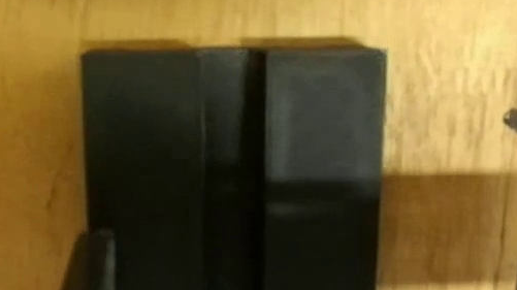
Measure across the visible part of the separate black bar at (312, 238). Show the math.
Actual size ≈ 2.5 cm
Opposite edges: (263, 238), (377, 240)
Size in the image = √((377 - 263)² + (240 - 238)²) = 114 px
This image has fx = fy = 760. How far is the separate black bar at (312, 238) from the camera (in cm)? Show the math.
Depth = focal length × actual size / size in the image = 760 × 2.5 / 114 = 16.7 cm
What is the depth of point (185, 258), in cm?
16.5
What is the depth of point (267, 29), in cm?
17.0
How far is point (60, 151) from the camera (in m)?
0.173
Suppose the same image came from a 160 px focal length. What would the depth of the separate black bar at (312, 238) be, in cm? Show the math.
Depth = focal length × actual size / size in the image = 160 × 2.5 / 114 = 3.5 cm
